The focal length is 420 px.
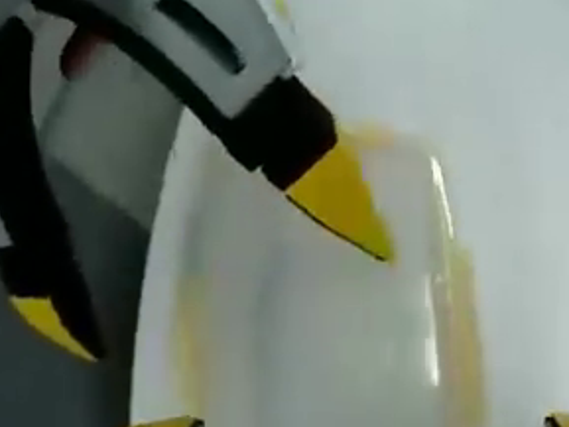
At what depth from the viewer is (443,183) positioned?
0.744ft

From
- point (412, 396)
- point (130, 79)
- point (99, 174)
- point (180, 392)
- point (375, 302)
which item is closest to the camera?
point (412, 396)

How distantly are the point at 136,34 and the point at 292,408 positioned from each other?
19.3 centimetres

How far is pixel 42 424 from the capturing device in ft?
0.710

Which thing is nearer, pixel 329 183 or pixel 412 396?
pixel 329 183

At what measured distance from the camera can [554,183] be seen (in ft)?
0.654

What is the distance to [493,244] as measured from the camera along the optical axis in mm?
201

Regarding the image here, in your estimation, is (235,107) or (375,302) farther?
(375,302)

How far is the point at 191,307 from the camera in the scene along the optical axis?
0.260m

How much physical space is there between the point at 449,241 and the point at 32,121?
0.672ft

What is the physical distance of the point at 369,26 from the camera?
0.308 m

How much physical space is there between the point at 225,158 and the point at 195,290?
9.7 cm

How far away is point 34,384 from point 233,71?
249 millimetres

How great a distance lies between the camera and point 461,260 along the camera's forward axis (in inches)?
8.05

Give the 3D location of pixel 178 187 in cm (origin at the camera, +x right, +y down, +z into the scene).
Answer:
(-8.1, -1.9, 30.7)

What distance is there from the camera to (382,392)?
0.193 m

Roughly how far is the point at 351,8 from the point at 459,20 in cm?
9.5

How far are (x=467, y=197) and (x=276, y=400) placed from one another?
156 mm

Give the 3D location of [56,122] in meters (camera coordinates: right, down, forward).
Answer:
(-0.179, -0.069, 0.282)

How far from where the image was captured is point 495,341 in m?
0.180

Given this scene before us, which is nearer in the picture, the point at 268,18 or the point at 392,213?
the point at 268,18

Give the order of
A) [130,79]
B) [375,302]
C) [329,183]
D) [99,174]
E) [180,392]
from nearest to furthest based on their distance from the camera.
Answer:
[329,183] → [375,302] → [180,392] → [99,174] → [130,79]

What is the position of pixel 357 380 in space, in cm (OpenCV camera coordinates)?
(3.5, 8.6, 20.1)
